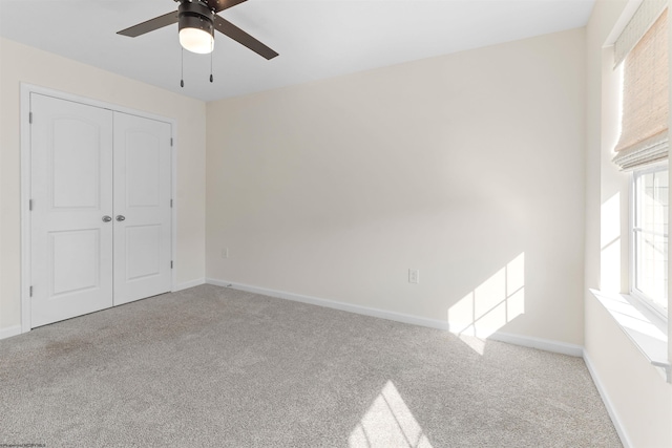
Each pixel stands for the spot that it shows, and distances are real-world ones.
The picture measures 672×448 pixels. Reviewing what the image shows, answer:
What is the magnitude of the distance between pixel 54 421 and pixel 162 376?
0.55m

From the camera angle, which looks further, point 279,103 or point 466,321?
point 279,103

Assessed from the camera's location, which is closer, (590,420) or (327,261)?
(590,420)

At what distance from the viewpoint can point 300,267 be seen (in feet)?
12.4

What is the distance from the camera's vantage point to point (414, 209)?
3.10 meters

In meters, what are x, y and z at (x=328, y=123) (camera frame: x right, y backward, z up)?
(-0.08, -3.54, 1.07)

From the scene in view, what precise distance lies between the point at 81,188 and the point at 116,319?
132 cm

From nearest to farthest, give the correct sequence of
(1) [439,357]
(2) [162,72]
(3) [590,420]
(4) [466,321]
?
(3) [590,420], (1) [439,357], (4) [466,321], (2) [162,72]

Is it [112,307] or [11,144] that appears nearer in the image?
[11,144]

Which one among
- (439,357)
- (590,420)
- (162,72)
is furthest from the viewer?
(162,72)

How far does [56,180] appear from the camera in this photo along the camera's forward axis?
309 cm

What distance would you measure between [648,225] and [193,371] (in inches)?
110

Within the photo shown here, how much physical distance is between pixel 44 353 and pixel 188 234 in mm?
2057

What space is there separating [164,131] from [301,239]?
2.12 metres

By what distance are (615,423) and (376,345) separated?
4.77ft

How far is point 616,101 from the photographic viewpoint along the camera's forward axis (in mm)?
1988

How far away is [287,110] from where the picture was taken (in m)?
3.81

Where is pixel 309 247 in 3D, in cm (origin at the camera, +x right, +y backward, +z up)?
(-30, -372, -26)

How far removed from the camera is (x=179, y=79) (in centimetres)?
364

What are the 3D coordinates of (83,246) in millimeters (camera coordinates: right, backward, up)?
(-2508, -3312, -219)

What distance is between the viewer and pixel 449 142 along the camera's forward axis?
2912 mm

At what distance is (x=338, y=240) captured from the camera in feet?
11.6

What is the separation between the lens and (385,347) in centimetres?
260
